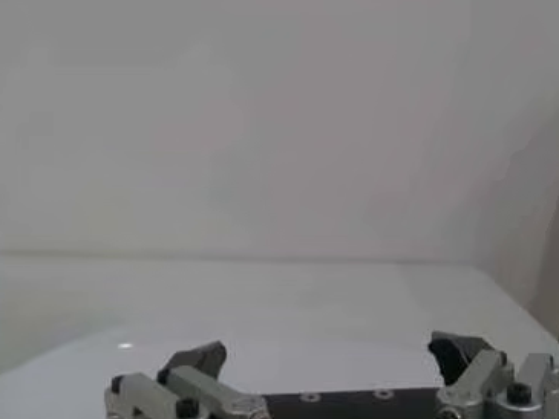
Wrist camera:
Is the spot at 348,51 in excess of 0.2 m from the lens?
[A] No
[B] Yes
[B]
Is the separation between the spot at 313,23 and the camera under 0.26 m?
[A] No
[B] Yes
[A]
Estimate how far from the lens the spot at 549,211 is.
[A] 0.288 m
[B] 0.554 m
[B]
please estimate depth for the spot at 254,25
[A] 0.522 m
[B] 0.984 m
[A]
